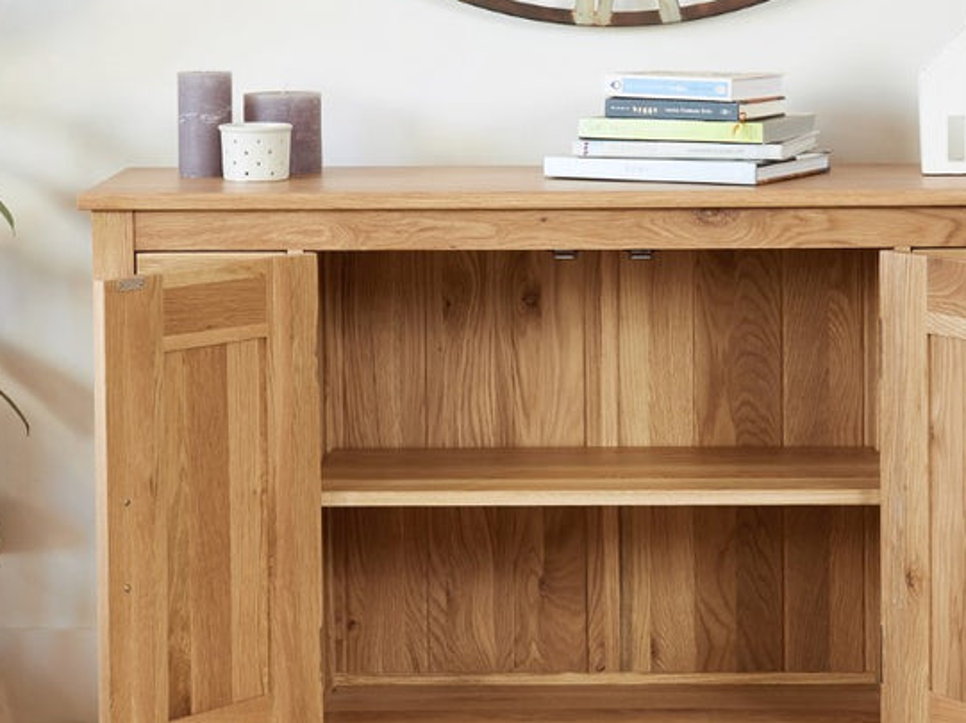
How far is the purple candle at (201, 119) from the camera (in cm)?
312.3
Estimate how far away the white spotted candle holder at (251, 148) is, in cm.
308.6
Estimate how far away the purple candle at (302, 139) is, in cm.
319.5
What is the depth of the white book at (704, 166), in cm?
301.0
